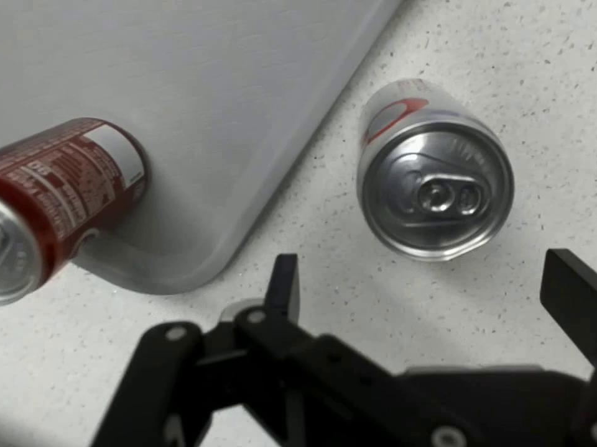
depth to the point at (x=290, y=148):
246 mm
depth to the point at (x=303, y=283):
303 mm
depth to the silver can at (x=435, y=186):
156 mm
depth to the point at (x=10, y=395):
373 mm
depth to the point at (x=337, y=44):
230 mm
depth to the point at (x=39, y=324):
340 mm
